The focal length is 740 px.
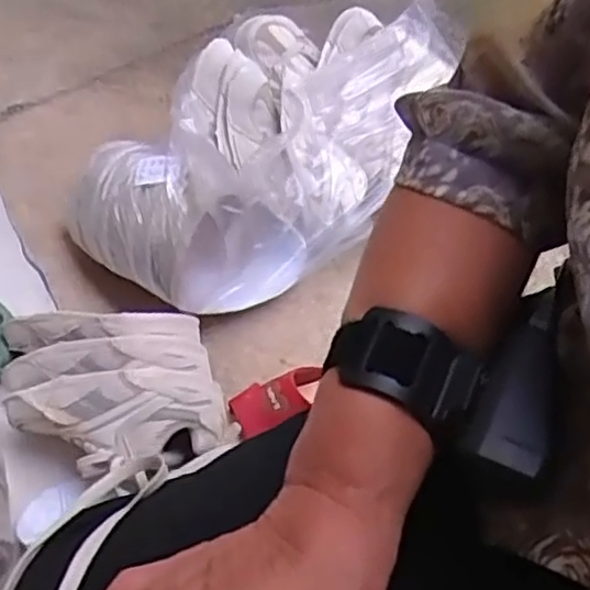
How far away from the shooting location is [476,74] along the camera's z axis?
1.028 ft

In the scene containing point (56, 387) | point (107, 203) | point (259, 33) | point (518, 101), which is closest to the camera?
point (518, 101)

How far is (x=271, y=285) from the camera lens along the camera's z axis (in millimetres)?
894

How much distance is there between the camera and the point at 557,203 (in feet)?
1.056

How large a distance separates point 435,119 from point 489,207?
4.5 centimetres

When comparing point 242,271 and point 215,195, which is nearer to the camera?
point 215,195

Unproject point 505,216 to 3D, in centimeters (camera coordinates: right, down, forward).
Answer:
(9.0, -3.3, 31.5)

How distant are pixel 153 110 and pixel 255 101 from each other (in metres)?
0.363

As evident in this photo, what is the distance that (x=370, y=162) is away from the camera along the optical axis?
36.73 inches

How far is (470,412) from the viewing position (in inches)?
11.48

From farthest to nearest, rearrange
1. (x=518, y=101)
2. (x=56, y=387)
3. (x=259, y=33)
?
(x=259, y=33)
(x=56, y=387)
(x=518, y=101)

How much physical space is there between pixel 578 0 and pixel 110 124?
99.7 cm

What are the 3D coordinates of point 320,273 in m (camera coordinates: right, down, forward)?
(0.032, -0.028, 0.943)

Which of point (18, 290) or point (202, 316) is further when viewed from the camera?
point (18, 290)

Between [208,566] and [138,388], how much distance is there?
440 millimetres

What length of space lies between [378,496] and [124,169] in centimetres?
64.1

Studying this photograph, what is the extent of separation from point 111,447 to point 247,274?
0.843 ft

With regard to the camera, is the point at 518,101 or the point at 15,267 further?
the point at 15,267

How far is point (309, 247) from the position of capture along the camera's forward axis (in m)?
0.904

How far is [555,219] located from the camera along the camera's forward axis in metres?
0.324

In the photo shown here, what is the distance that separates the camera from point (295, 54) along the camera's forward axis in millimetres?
1063

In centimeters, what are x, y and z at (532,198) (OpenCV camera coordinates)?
(10.1, -4.1, 31.7)

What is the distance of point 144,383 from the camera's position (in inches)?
27.95
